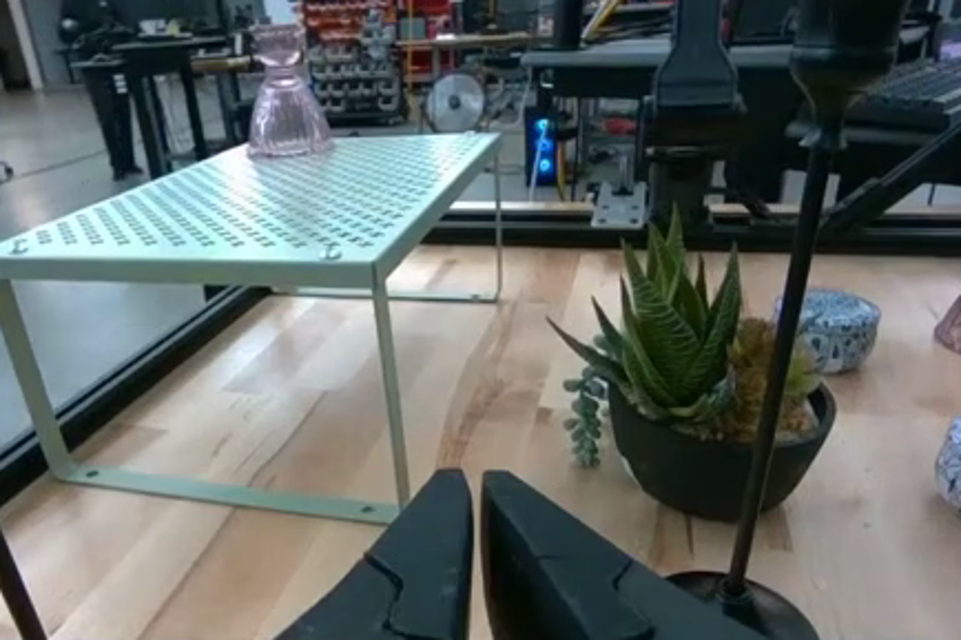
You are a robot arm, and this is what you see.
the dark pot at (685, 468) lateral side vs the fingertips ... Right
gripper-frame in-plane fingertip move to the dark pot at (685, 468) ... Right by 119 mm and down by 102 mm
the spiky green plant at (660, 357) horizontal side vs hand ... Right
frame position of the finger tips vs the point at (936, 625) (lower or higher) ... Higher
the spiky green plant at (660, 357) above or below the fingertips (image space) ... Above
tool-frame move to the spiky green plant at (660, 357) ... Right by 108 mm, down by 53 mm and forward by 224 mm
